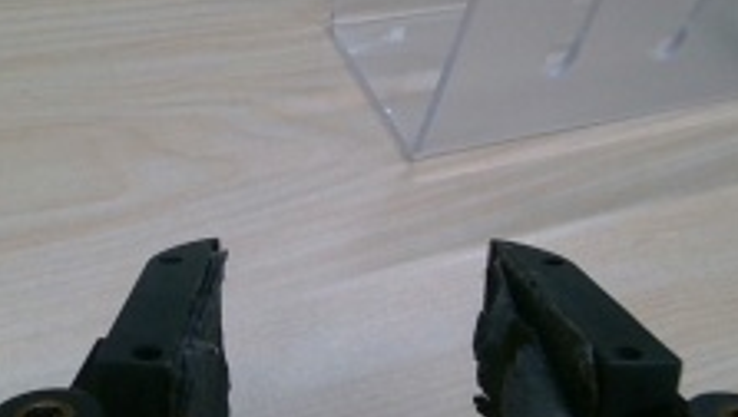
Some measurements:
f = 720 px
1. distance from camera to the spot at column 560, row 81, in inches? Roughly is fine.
Approximately 8 inches.
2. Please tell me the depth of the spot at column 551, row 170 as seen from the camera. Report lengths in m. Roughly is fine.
0.23 metres or so.
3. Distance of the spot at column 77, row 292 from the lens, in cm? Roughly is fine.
The spot at column 77, row 292 sits about 16 centimetres away.
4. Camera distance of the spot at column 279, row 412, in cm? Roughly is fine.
It's roughly 15 centimetres from the lens.
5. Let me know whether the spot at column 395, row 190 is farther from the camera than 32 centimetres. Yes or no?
No.
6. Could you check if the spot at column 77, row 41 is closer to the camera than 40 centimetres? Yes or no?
Yes.
